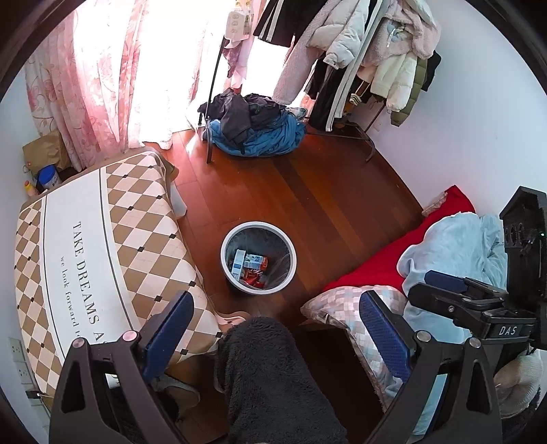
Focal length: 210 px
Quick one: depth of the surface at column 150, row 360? Maybe 2.4 in.
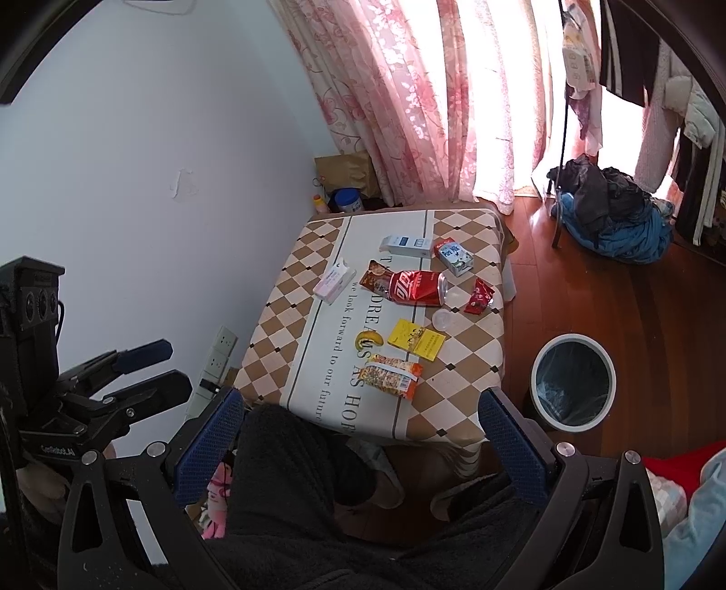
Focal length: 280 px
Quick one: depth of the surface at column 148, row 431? Maybe 25.0 in.
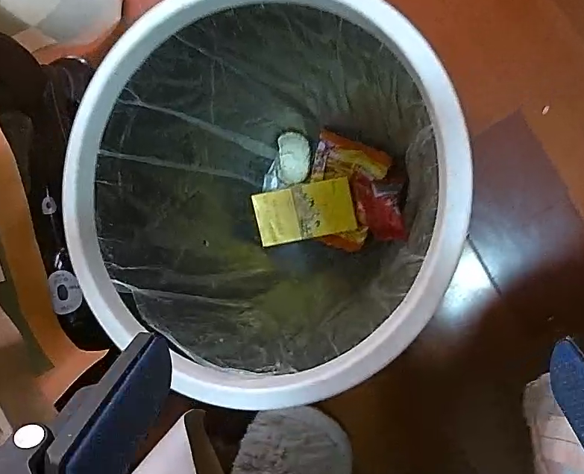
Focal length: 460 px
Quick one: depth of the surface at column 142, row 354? Maybe 4.1 in.
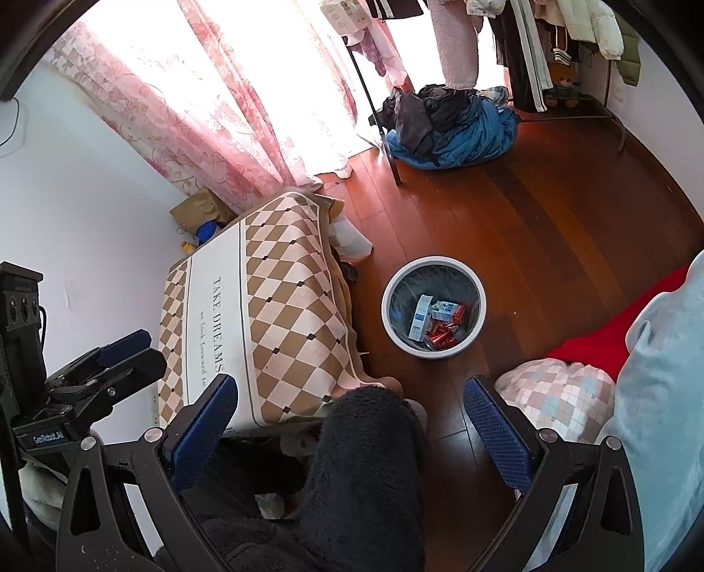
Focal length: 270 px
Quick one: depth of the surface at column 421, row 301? Maybe 30.1 in.
